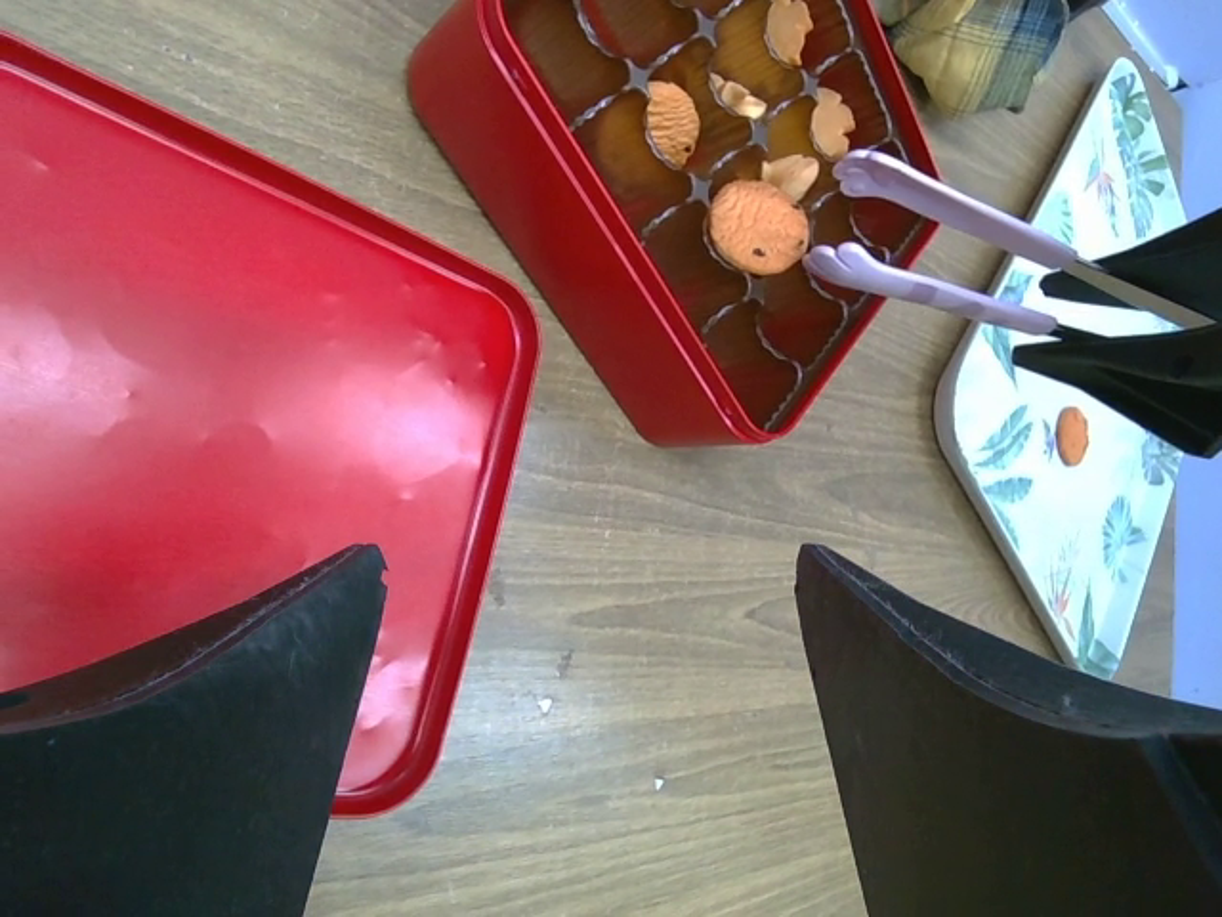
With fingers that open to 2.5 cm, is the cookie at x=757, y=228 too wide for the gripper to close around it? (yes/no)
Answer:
yes
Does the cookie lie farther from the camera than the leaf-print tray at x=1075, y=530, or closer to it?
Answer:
closer
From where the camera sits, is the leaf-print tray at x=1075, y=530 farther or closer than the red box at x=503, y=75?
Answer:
farther
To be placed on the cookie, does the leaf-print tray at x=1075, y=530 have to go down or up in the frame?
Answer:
up
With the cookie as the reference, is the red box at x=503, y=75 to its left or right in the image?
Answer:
left
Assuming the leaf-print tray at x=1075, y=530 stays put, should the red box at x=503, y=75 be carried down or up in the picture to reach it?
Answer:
down
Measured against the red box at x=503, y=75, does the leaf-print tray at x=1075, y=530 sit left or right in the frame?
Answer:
right
